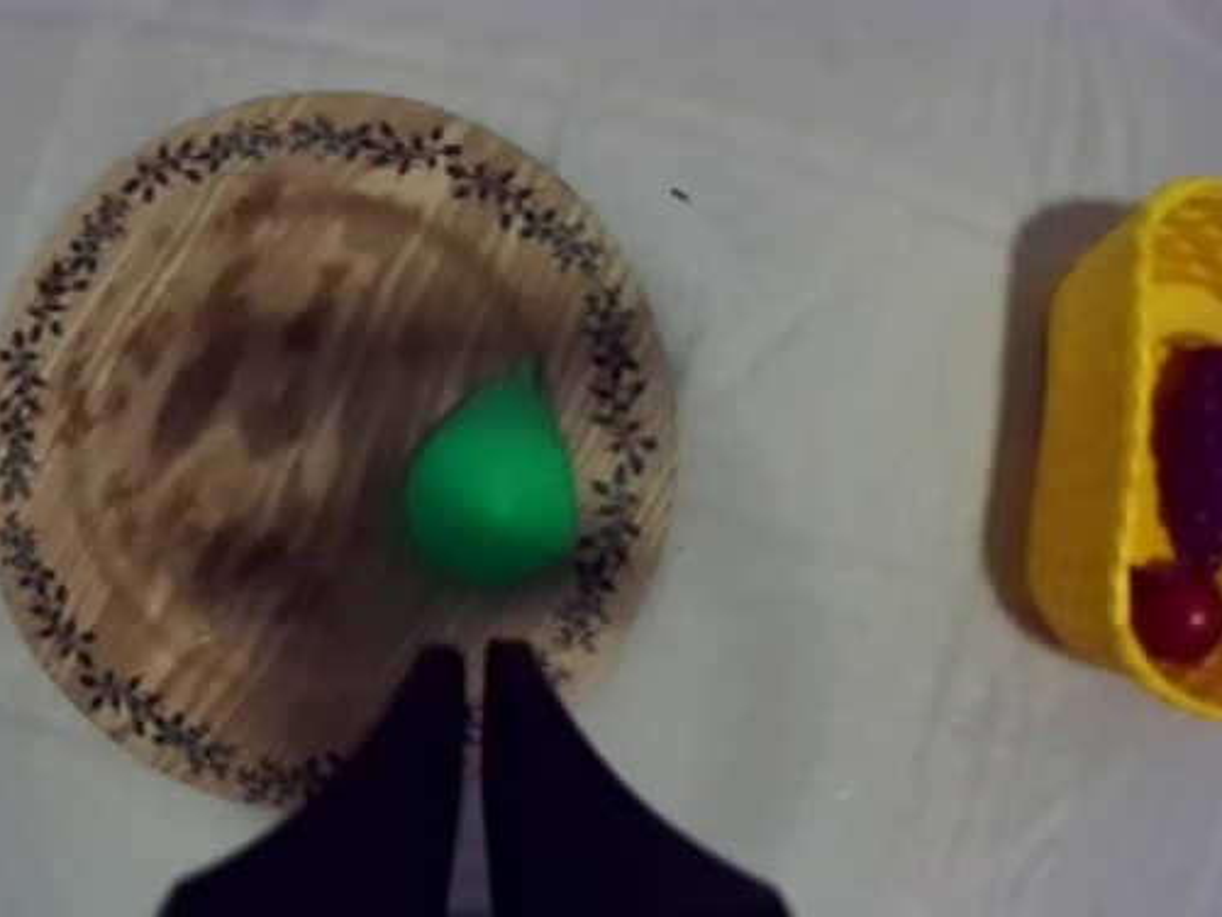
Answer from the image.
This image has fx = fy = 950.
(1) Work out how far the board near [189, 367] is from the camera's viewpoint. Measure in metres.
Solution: 0.387 m
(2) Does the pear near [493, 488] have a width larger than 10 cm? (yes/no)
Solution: no
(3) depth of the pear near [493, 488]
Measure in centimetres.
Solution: 32.8 cm
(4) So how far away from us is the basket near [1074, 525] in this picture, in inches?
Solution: 12.8 in
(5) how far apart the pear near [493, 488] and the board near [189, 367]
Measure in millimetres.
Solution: 152 mm
